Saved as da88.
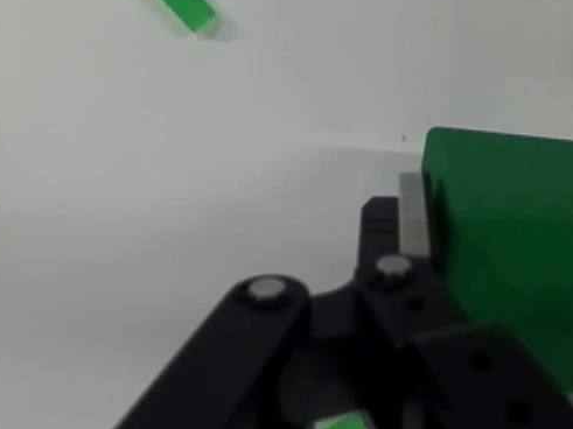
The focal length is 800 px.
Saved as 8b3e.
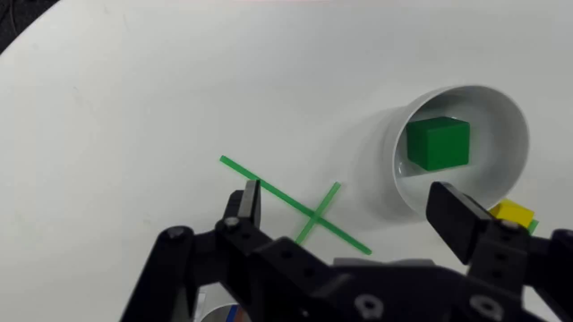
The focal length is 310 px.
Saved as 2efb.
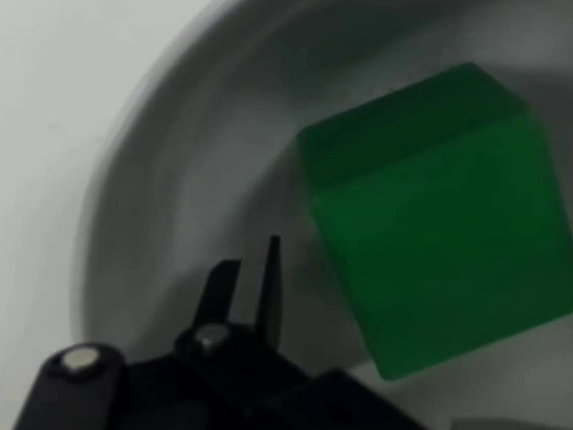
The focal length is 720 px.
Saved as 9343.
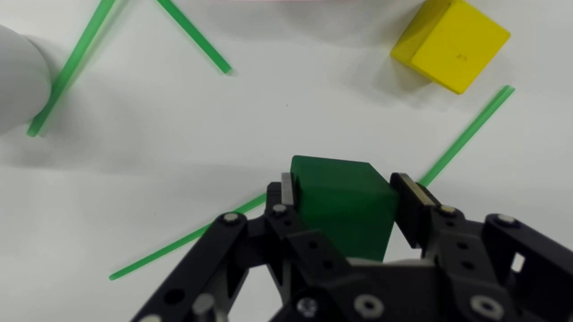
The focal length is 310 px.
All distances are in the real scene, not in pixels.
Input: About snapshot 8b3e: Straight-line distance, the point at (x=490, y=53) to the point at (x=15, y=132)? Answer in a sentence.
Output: The direct distance between the point at (x=490, y=53) and the point at (x=15, y=132) works out to 59.1 centimeters.
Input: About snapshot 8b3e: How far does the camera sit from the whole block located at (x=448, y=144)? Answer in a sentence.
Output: The camera sees the whole block located at (x=448, y=144) at a depth of 35.0 centimeters.
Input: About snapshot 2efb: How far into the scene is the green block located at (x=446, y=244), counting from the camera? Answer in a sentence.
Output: The distance from the camera to the green block located at (x=446, y=244) is 15.6 centimeters.
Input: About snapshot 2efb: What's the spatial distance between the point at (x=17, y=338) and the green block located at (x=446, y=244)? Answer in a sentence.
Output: In the real scene, the point at (x=17, y=338) and the green block located at (x=446, y=244) are separated by 14.1 centimeters, point to point.
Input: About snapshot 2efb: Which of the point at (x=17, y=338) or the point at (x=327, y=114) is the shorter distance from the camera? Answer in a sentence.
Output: Checking the point at (x=17, y=338) against the point at (x=327, y=114), the one with less depth is the point at (x=327, y=114).
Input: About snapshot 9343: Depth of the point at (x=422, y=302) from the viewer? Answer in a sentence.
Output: From the lens, the point at (x=422, y=302) is about 8.0 centimeters away.
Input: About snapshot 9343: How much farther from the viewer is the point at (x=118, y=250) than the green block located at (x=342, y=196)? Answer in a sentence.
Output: The difference in camera distance, the point at (x=118, y=250) minus the green block located at (x=342, y=196), is 21.9 centimeters.
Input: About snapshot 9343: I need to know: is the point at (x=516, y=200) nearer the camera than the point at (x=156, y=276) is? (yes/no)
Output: Yes
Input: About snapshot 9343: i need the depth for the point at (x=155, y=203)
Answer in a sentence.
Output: The depth of the point at (x=155, y=203) is 34.0 centimeters.
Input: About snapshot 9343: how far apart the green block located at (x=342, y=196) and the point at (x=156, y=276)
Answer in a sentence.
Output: The green block located at (x=342, y=196) and the point at (x=156, y=276) sit about 32.7 centimeters from each other.
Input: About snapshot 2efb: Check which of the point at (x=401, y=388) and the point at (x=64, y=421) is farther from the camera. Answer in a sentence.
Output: Of the point at (x=401, y=388) and the point at (x=64, y=421), the more distant from the viewpoint is the point at (x=401, y=388).
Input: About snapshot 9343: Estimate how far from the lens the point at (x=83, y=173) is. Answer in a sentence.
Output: The camera depth at the point at (x=83, y=173) is 32.7 centimeters.
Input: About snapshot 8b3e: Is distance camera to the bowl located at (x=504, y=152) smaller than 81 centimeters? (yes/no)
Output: Yes
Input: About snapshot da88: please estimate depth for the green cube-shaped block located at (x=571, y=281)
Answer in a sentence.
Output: In camera coordinates, the green cube-shaped block located at (x=571, y=281) has a depth of 14.9 centimeters.
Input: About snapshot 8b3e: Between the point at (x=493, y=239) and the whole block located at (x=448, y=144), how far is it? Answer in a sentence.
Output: The whole block located at (x=448, y=144) and the point at (x=493, y=239) sit about 27.7 centimeters from each other.
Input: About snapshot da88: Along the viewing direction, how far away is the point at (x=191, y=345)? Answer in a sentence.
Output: The camera depth at the point at (x=191, y=345) is 11.3 centimeters.
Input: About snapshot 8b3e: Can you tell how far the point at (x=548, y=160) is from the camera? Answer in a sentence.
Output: The range from the camera to the point at (x=548, y=160) is 42.7 centimeters.
